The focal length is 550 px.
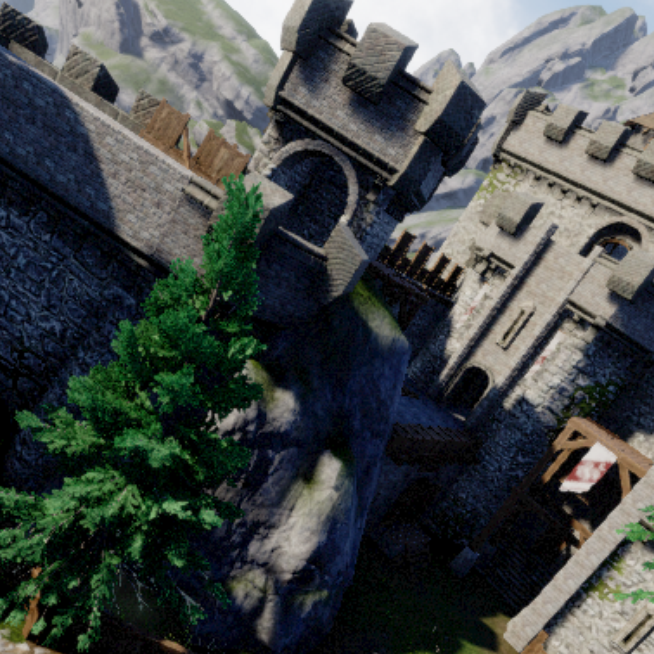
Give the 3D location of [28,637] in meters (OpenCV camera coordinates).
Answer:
(-6.18, 6.45, 11.06)

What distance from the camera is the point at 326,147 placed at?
19346 millimetres

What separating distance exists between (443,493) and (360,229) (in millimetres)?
16820

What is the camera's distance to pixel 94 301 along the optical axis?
17549mm

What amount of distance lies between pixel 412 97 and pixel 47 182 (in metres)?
11.3

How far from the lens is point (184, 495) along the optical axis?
1107 cm

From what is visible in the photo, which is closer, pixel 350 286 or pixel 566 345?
pixel 350 286

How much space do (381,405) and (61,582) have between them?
12.2 meters

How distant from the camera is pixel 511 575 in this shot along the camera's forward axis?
28.6 m

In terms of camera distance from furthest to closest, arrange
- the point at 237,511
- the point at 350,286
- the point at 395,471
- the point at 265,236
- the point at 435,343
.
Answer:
the point at 435,343, the point at 395,471, the point at 350,286, the point at 265,236, the point at 237,511

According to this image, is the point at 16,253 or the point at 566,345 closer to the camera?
the point at 16,253

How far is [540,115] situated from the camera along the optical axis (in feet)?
114

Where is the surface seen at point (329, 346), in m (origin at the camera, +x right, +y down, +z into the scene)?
(0.11, 0.70, 17.97)

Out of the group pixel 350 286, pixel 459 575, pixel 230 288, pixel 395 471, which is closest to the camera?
pixel 230 288

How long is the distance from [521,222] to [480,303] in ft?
15.4

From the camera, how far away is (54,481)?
52.4 feet

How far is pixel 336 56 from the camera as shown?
18.8 m

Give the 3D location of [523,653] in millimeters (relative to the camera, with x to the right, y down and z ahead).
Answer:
(8910, 14757, 23349)

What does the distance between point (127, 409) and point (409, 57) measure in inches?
558

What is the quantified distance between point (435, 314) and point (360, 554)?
48.3ft

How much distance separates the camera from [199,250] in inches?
633

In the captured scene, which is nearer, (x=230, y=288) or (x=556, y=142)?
(x=230, y=288)

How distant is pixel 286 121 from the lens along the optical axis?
64.9 feet
